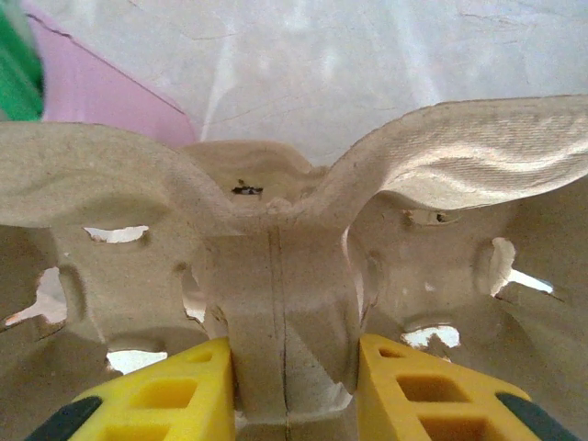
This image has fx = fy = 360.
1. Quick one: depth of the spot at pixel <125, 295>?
0.122 m or so.
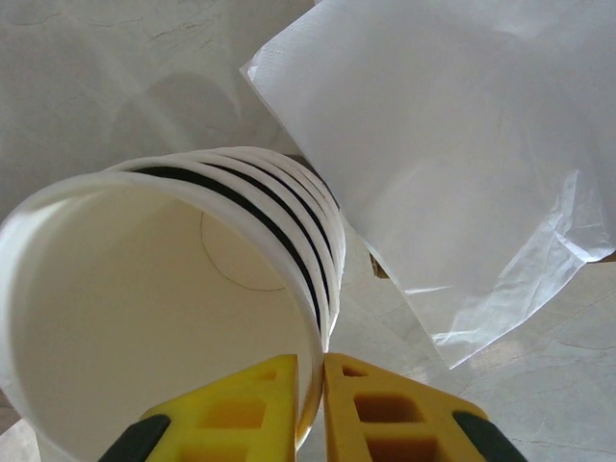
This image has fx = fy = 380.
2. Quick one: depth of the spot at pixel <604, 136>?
0.200 m or so.
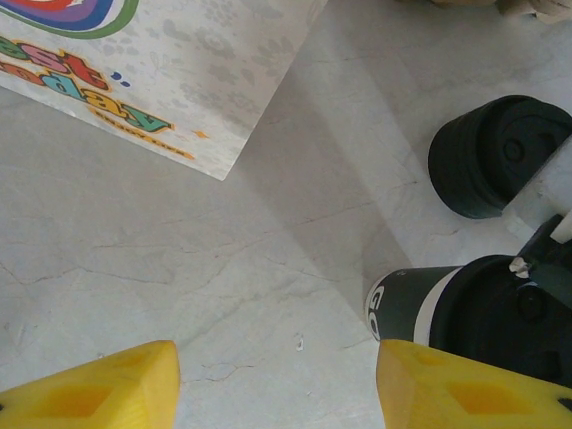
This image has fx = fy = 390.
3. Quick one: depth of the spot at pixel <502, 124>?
0.275 m or so.
